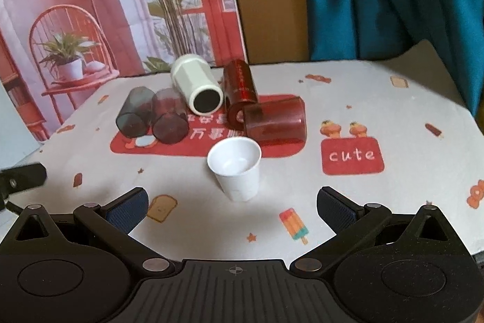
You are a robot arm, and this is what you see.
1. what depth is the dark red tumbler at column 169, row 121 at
421 mm
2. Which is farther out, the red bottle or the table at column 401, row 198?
the red bottle
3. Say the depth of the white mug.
457 mm
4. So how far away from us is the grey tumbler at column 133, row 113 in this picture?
451 mm
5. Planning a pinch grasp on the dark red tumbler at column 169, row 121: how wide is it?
62 mm
